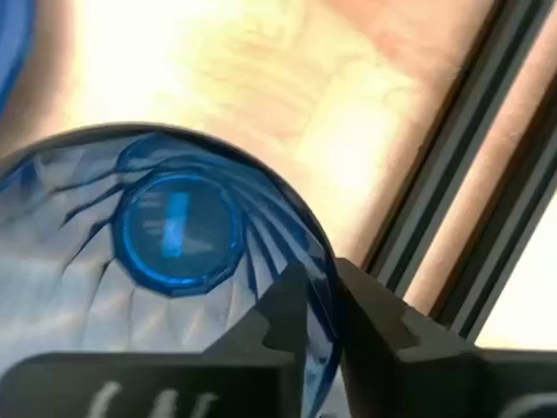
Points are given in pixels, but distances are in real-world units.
The distance separating the point at (460, 83) and the point at (544, 238) is roughly 114 mm.
The distance separating the point at (280, 99) and the point at (535, 275) is roughly 197 mm.
The distance separating the point at (416, 108) and the point at (413, 17) is roughly 47 mm.
